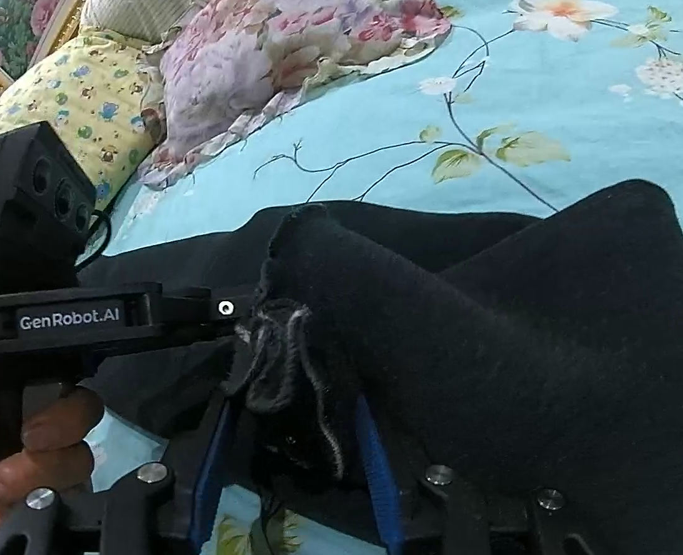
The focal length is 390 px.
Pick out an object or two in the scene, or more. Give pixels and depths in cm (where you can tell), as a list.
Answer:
- bed [580,97]: 19.3 cm
- pink floral pillow [274,40]: 38.6 cm
- yellow pillow [49,122]

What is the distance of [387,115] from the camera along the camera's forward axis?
11.58 inches

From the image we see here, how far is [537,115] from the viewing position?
0.20 m

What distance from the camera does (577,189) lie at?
0.520 feet

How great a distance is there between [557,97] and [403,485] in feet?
0.81

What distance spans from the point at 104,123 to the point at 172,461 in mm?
621

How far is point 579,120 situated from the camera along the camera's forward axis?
18.2 centimetres

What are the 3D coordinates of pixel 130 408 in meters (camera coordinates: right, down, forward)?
(-0.138, 0.086, 0.217)

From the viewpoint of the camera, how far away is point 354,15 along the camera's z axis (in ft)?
1.17

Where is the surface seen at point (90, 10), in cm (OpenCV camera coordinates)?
(-46.9, -54.9, 50.2)

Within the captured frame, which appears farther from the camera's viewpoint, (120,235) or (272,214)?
(120,235)

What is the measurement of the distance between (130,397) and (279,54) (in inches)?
15.36

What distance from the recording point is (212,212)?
14.11 inches

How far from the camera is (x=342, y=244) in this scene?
0.14 meters

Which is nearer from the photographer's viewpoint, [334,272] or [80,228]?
[334,272]

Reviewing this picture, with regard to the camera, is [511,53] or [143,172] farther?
[143,172]

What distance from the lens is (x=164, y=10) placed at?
19.35 inches

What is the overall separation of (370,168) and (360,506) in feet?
0.70
